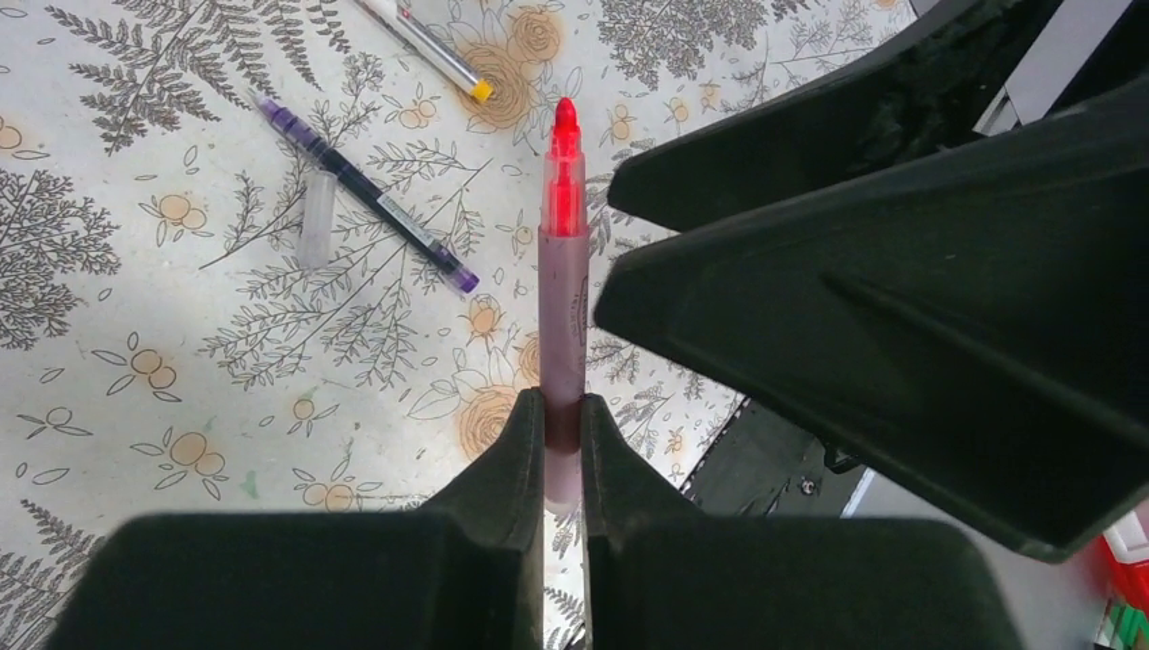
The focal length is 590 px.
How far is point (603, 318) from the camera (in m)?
0.09
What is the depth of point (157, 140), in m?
0.22
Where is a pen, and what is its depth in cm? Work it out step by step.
Location: (289, 125)
Edges: (253, 92), (473, 288)
Apparent size = √((473 - 253)² + (288 - 92)²) = 295 px
Actual size ≈ 12.2 cm
Distance from the camera = focal length · actual size / apparent size = 590 · 12.2 / 295 = 24.4 cm
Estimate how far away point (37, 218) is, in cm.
20.6
